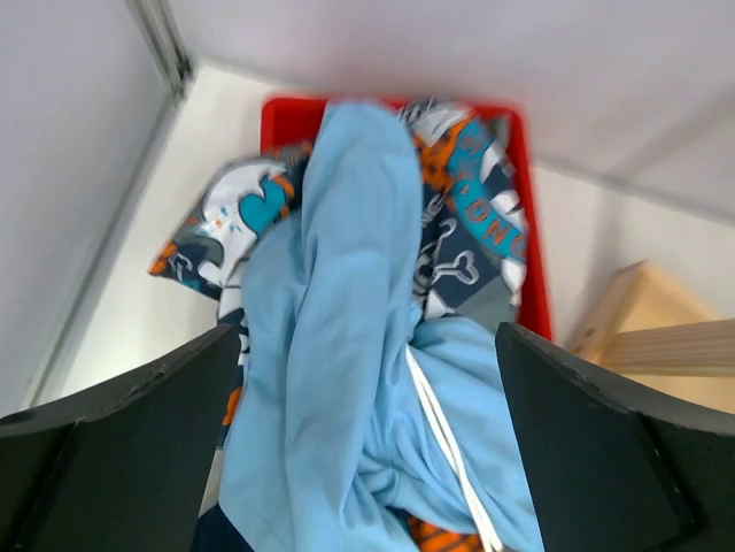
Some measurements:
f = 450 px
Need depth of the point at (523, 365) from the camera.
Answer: 0.123 meters
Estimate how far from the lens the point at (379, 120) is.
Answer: 0.414 meters
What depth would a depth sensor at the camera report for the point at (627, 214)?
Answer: 0.581 meters
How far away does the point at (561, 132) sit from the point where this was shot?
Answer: 0.524 meters
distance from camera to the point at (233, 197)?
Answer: 0.381 meters
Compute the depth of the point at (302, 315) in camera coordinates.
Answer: 0.338 meters
